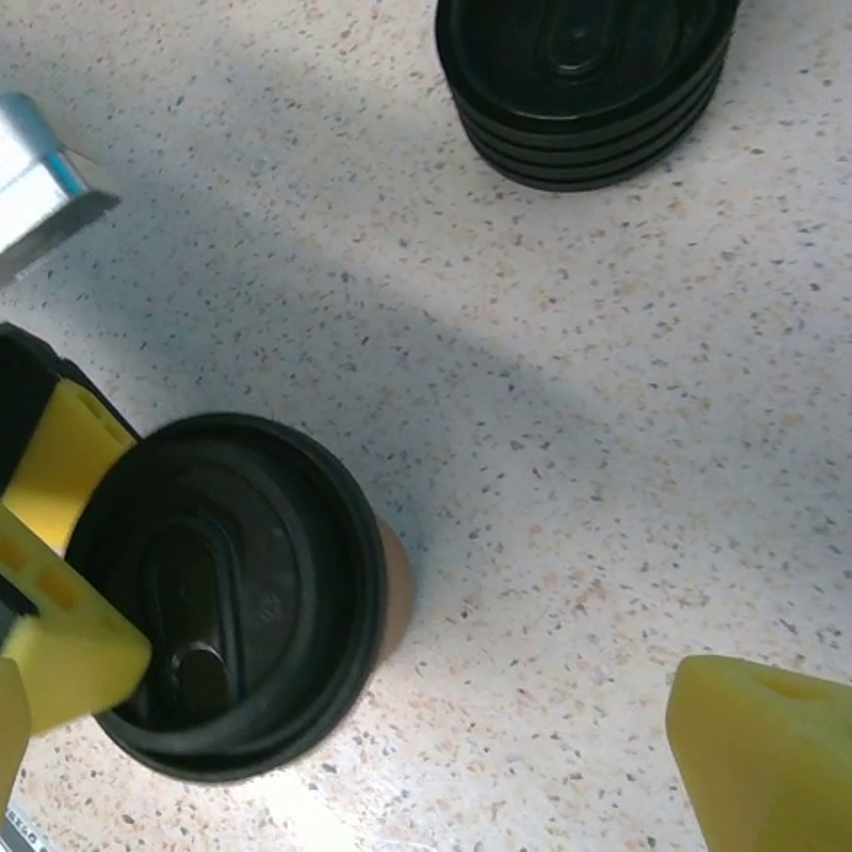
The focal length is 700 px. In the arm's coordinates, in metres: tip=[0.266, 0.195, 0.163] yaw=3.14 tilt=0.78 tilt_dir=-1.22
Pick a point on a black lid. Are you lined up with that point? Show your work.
Black lid: at (228, 533)
Spot straight below the gripper: (493, 646)
Error right in the image ~ -0.043 m
Error up in the image ~ 0.028 m
Image right, in the arm's axes = (cos(yaw), sin(yaw)) = (cos(3.14), sin(3.14)) = (-1.000, 0.002)
Image up, in the arm's axes = (-sin(yaw), cos(yaw)) = (-0.002, -1.000)
Move = error right * image right + error up * image up = -0.043 * (-1.000, 0.002) + 0.028 * (-0.002, -1.000) = (0.043, -0.028) m
New position = tip + move = (0.266, 0.195) + (0.043, -0.028) = (0.309, 0.167) m
Distance to move = sqrt(0.043**2 + (-0.028)**2) = 0.051 m
Lined up (within 0.02 m)? 0.051 >= 0.02, so no
